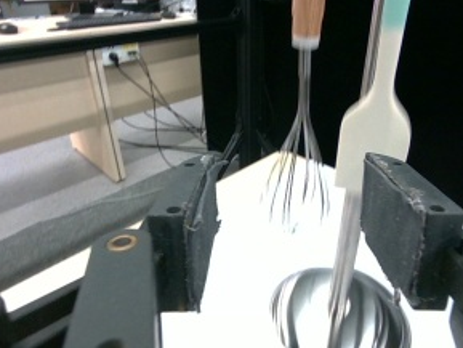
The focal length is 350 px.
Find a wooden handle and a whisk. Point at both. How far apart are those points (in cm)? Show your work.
Wooden handle: at (303, 37), depth: about 20.2 cm
Whisk: at (313, 12), depth: about 19.6 cm
Difference in the image plane: about 1.3 cm
Depth difference = 20.2 - 19.6 = 0.6 cm
Total distance = sqrt(difference in the image plane^2 + depth difference^2) = sqrt(1.3^2 + 0.6^2) = 1.4 cm
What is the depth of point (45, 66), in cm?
134.1
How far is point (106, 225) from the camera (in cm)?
144.4
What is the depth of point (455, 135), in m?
1.072
